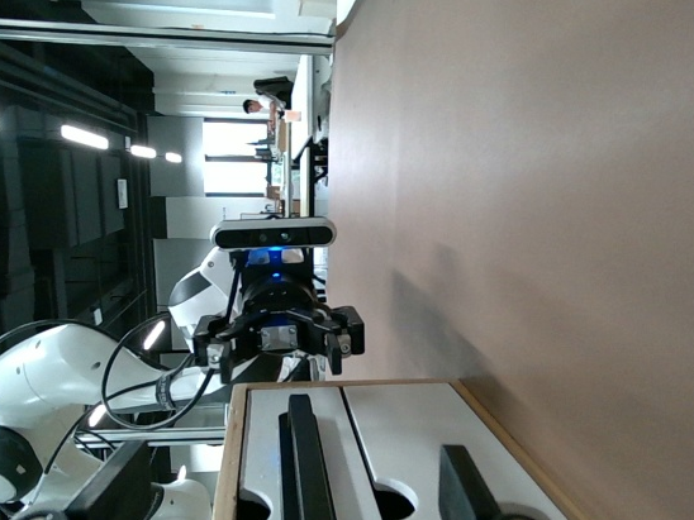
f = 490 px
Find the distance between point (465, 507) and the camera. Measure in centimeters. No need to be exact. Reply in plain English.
Point (465, 507) has a depth from the camera of 12 cm.
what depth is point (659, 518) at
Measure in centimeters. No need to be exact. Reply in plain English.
Point (659, 518) is at a depth of 22 cm.
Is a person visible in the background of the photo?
Yes, near the top.
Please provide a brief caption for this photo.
Sideways view of a robot arm indoors
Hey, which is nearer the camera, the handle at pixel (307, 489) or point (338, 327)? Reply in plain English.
For the handle at pixel (307, 489) versus point (338, 327), closer to the camera is the handle at pixel (307, 489).
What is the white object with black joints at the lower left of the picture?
It is a robotic arm.
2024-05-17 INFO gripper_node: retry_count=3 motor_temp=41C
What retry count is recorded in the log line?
3
